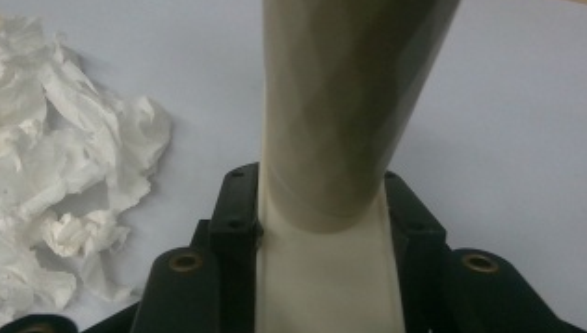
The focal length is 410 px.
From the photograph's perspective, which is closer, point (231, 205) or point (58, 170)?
point (231, 205)

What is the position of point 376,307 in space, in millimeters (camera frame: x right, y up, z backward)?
(15, -26, -73)

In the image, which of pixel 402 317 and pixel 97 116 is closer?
pixel 402 317

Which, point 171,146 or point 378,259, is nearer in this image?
point 378,259

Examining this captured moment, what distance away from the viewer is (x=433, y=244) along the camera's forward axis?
0.259 feet

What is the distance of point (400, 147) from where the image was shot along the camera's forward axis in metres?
0.199

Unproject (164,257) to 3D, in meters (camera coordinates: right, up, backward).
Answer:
(-0.024, -0.017, -0.073)

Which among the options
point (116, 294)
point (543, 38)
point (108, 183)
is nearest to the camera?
point (116, 294)

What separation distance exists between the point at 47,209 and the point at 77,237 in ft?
0.056

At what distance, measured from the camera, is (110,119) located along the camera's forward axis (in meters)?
0.185

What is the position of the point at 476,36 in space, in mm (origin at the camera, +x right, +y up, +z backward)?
(106, 76, -243)

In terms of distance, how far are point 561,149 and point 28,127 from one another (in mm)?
254

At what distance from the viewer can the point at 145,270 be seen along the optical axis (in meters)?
0.165

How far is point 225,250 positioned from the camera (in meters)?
0.078

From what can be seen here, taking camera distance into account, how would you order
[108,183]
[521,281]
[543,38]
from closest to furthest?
[521,281], [108,183], [543,38]

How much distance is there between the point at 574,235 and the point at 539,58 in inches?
4.25

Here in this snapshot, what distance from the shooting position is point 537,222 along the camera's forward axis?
17.7 cm

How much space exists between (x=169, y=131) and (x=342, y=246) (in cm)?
14.8

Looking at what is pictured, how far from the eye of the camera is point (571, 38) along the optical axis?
24.2 cm

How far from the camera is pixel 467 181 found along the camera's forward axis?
0.189 metres

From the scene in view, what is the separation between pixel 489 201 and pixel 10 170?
20.7cm

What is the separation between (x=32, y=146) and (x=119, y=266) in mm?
67

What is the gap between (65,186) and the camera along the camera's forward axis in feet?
0.546
